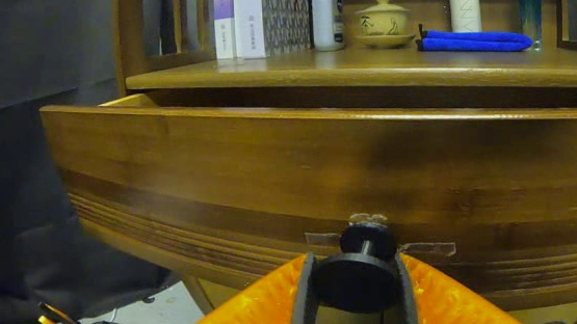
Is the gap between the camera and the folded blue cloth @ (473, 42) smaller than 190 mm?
no
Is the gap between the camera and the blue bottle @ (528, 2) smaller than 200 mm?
no
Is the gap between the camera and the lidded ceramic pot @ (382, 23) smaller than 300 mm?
no
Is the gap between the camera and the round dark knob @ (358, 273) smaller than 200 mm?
yes
